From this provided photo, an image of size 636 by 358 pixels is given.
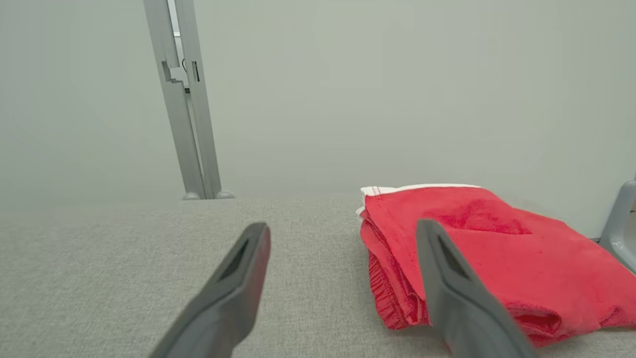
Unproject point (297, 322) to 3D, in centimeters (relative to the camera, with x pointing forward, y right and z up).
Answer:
(27.3, -1.5, -10.9)

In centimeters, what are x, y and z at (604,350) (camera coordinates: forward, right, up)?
(25.1, 21.2, -12.7)

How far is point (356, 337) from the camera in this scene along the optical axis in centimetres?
26.0

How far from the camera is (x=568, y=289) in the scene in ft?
0.815

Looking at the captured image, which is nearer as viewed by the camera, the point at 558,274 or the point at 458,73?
the point at 558,274

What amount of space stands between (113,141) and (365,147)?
1.644 ft

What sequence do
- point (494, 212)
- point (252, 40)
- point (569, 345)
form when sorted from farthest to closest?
1. point (252, 40)
2. point (494, 212)
3. point (569, 345)

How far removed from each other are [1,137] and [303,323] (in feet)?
2.567

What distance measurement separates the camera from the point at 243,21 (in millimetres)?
660

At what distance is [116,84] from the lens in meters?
0.693

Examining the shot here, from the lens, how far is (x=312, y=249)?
0.359 metres

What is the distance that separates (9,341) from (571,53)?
923 mm

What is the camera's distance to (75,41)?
2.162 feet

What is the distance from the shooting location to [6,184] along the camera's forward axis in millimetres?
764

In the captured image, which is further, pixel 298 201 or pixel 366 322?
pixel 298 201

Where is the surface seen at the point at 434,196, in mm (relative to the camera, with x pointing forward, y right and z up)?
(324, 104, -15)

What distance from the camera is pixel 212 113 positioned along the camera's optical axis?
0.725 metres

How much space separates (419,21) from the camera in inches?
26.45

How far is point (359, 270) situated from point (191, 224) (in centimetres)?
19.9

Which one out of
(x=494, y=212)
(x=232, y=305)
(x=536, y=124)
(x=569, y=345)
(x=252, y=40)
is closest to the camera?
(x=232, y=305)

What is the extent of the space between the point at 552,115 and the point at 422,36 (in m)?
0.335

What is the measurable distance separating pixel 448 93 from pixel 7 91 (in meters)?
0.834

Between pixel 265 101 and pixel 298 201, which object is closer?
pixel 298 201
